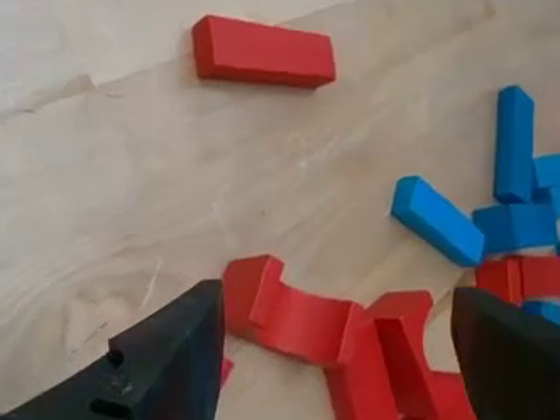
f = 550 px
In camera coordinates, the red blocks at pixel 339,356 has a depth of 24.8cm.
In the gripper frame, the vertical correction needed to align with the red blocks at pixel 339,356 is 8.8cm down.
